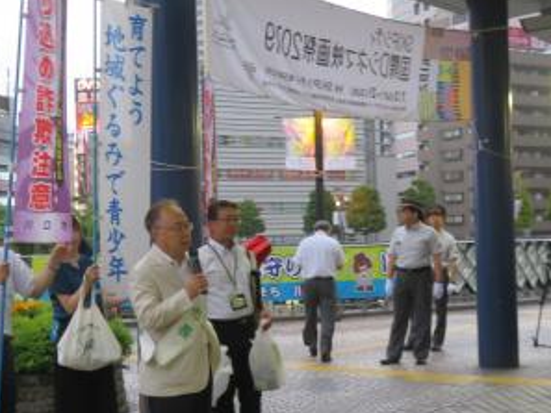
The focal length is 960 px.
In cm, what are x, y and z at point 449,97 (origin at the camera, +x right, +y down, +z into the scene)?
(174, -110, 994)

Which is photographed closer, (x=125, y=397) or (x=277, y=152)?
(x=125, y=397)

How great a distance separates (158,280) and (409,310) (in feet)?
22.8

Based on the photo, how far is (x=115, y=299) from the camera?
5854 mm

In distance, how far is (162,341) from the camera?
4.69m

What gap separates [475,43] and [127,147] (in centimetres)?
567

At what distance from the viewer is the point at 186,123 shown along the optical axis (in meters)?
6.48

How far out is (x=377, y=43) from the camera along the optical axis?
8.61 metres

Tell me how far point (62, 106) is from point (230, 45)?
168 centimetres

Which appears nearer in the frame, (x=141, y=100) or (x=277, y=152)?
(x=141, y=100)

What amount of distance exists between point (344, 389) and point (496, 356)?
2.10 metres

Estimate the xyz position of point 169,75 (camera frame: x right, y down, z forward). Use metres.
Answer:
(-0.72, -0.89, 6.45)

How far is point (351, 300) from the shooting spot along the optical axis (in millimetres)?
20106

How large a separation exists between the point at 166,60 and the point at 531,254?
19345mm

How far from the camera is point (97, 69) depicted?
597 centimetres

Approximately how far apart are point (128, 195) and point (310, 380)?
185 inches

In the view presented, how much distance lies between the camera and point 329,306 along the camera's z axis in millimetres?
11706

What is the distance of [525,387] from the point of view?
928 centimetres

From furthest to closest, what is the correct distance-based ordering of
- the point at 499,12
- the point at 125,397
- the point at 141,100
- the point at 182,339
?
the point at 499,12
the point at 125,397
the point at 141,100
the point at 182,339

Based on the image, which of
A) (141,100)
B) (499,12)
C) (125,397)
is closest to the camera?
(141,100)

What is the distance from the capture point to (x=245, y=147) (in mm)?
73087

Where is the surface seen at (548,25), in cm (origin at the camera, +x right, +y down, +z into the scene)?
(288, -193, 1065)
